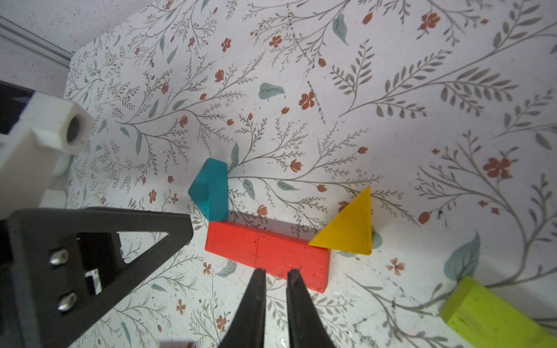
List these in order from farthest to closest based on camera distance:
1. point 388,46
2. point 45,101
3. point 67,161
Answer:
point 67,161 → point 388,46 → point 45,101

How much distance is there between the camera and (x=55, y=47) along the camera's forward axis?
49.8 centimetres

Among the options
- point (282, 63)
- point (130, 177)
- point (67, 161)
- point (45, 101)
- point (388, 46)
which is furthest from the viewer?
point (67, 161)

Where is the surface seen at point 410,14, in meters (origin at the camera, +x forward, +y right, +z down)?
(0.162, 0.112, -0.122)

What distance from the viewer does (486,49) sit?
0.136 metres

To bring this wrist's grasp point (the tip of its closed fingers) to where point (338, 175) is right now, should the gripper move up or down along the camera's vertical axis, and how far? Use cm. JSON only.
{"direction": "up", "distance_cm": 4.6}

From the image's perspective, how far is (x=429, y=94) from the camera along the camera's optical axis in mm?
147

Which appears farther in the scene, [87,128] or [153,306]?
[153,306]

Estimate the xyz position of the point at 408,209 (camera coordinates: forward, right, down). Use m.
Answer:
(0.142, 0.097, 0.026)

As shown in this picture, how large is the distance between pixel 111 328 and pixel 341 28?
444 mm

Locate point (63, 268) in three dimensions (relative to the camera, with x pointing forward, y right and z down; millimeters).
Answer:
(95, -104, 44)

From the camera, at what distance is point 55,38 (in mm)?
477

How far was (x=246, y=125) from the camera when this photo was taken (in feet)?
0.716

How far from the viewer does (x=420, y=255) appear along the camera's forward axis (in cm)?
13.5

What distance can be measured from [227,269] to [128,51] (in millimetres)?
413

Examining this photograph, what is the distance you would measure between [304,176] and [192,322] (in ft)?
0.627

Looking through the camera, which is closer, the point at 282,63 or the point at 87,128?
the point at 87,128

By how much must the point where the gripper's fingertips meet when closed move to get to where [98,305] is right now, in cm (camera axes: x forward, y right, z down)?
(0.4, -9.2, 1.4)

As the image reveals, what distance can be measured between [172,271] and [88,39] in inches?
22.85

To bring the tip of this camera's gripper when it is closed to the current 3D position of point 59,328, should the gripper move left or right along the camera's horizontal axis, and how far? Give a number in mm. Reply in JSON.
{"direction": "left", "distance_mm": 100}

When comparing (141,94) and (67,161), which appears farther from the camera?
(67,161)

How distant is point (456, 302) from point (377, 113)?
12.9cm

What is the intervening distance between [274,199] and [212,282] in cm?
10.8

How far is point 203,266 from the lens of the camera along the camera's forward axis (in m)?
0.215

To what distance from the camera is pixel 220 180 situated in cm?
20.6

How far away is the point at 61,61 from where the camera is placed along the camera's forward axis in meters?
0.505

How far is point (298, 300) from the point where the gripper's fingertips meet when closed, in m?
0.023
